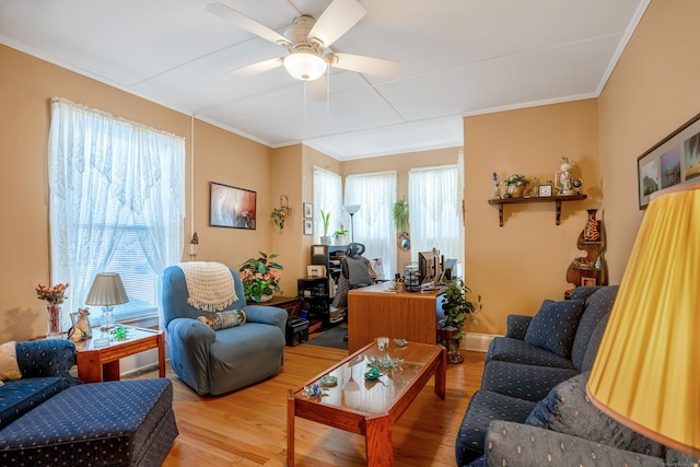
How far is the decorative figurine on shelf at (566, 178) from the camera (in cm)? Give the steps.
Edge pixels: (563, 157), (566, 195)
True span ≈ 38.4 cm
Apparent span = √((566 − 563)² + (195 − 157)²) = 38 px
Focal length ≈ 340 px
Depth = focal length × true span ÷ apparent span = 340 × 38.4 ÷ 38 = 343.6 cm
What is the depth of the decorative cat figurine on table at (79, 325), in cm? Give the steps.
Edge pixels: (79, 308), (79, 342)
True span ≈ 25.3 cm
Apparent span = 342 − 308 = 34 px
Depth = focal length × true span ÷ apparent span = 340 × 25.3 ÷ 34 = 253.0 cm
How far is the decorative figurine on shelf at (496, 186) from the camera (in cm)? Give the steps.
Edge pixels: (496, 171), (496, 199)
True span ≈ 30.6 cm
Apparent span = 199 − 171 = 28 px
Depth = focal length × true span ÷ apparent span = 340 × 30.6 ÷ 28 = 371.6 cm
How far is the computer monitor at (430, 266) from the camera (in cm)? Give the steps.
Edge pixels: (433, 248), (433, 281)
True span ≈ 34.9 cm
Apparent span = 281 − 248 = 33 px
Depth = focal length × true span ÷ apparent span = 340 × 34.9 ÷ 33 = 359.6 cm
